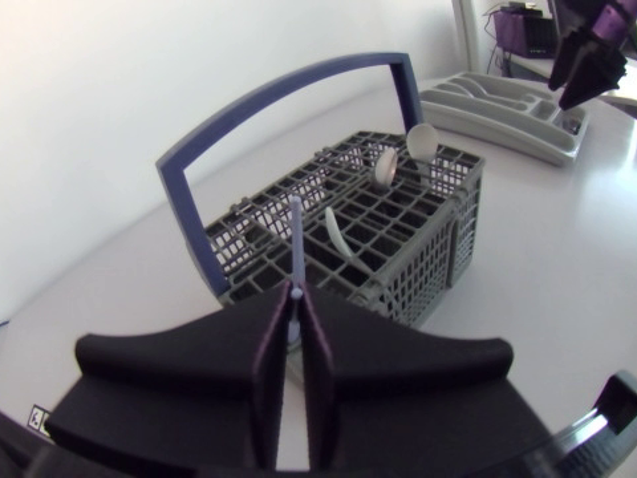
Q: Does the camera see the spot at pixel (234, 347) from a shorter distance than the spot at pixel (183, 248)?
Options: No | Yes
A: Yes
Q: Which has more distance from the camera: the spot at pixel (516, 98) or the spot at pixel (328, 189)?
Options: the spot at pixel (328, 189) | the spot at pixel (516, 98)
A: the spot at pixel (516, 98)
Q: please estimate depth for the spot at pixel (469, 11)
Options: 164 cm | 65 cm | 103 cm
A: 65 cm
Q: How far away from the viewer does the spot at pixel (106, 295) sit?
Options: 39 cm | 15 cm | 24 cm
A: 39 cm
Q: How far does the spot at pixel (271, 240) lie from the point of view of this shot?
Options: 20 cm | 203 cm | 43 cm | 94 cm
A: 20 cm
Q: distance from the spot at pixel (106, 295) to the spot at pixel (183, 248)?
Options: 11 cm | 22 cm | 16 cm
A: 16 cm
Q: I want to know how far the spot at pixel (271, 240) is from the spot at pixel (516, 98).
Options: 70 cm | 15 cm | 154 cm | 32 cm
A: 70 cm
